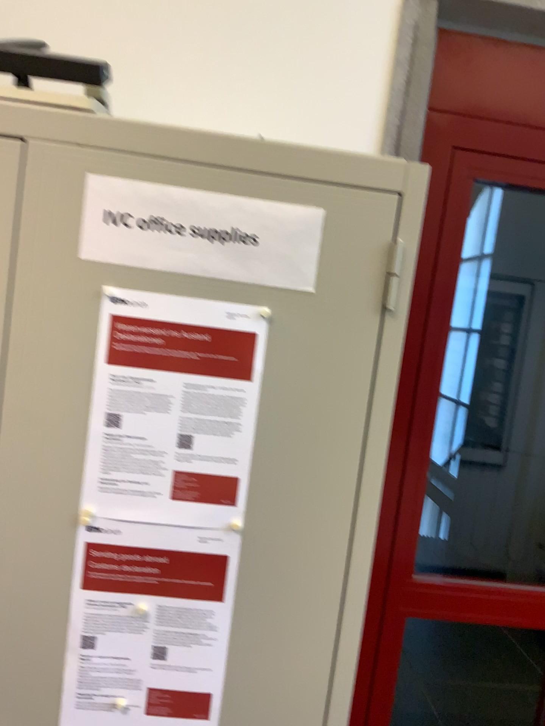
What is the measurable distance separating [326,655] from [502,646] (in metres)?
3.03

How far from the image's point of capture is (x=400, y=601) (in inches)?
57.8

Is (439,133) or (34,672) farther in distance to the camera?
(439,133)

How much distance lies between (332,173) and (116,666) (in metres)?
0.70

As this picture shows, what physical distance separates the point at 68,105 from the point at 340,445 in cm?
58

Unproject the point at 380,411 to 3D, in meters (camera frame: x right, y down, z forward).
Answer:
(0.14, 0.07, 0.80)

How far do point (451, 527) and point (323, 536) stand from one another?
4233 mm

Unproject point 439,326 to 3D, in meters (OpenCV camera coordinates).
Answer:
(0.40, -0.07, 1.44)

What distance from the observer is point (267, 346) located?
781 mm

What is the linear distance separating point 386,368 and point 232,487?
254 mm

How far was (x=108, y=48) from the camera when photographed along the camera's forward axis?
4.09ft

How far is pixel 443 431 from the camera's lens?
433cm

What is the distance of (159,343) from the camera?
77 centimetres

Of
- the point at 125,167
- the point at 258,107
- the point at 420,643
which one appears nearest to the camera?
the point at 125,167

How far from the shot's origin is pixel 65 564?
0.79 m

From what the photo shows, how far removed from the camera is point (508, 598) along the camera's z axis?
146 cm

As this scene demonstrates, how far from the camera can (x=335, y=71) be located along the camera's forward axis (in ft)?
4.19

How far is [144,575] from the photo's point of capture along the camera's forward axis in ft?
2.60

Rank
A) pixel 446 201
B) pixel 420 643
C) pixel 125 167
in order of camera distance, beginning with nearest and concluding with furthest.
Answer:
pixel 125 167, pixel 446 201, pixel 420 643

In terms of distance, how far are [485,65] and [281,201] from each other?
89 centimetres

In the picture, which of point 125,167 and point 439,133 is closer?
point 125,167

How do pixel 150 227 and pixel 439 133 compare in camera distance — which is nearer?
pixel 150 227

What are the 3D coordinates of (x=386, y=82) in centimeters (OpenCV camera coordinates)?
(24, -58, 128)
